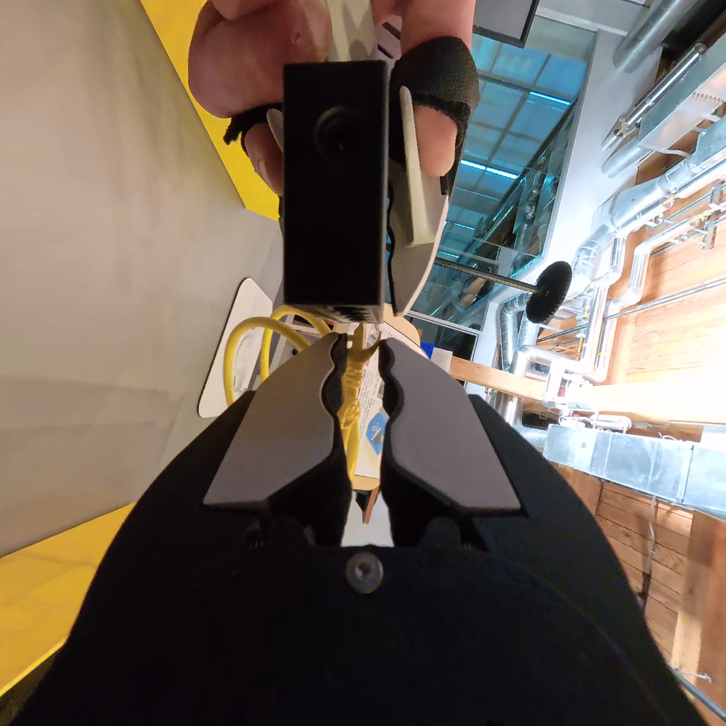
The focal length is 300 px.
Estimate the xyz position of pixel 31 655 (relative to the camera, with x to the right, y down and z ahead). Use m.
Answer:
(-0.163, 0.143, 0.150)

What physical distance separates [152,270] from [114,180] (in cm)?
7.8

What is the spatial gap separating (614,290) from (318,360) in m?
4.197

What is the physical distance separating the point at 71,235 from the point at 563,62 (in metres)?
6.354

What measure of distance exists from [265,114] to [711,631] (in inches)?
119.90

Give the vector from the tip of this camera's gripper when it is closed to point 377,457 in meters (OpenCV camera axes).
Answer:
(0.028, 0.192, 0.443)

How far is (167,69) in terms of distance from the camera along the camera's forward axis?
240 millimetres

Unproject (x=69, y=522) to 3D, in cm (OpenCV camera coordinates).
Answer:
(-26.2, 14.2, 27.2)

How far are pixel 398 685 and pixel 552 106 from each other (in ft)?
22.415

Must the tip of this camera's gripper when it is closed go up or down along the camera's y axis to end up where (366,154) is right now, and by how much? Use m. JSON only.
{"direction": "up", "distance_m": 0.039}

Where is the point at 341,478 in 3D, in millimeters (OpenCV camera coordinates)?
(-5, 29, 77)

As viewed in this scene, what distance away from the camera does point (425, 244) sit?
0.421 feet

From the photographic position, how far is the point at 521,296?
363.4 centimetres

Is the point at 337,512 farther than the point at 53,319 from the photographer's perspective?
No

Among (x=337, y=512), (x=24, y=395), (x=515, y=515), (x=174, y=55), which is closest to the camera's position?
(x=515, y=515)

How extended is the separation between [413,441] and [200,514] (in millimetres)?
49

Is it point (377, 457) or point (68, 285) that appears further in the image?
point (377, 457)

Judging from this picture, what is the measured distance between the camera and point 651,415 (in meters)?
2.163

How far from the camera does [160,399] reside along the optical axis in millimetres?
350

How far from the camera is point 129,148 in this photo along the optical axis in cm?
22.7

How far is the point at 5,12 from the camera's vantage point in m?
0.146

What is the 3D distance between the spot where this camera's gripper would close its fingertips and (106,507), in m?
0.353

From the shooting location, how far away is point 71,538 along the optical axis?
0.257 m

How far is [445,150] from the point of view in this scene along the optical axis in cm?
11.6

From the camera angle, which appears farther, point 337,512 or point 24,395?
point 24,395

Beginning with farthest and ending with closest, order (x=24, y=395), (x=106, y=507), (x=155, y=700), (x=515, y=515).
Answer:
(x=106, y=507) → (x=24, y=395) → (x=515, y=515) → (x=155, y=700)

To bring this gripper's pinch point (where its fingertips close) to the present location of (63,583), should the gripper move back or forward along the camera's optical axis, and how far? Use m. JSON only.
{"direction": "forward", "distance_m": 0.061}
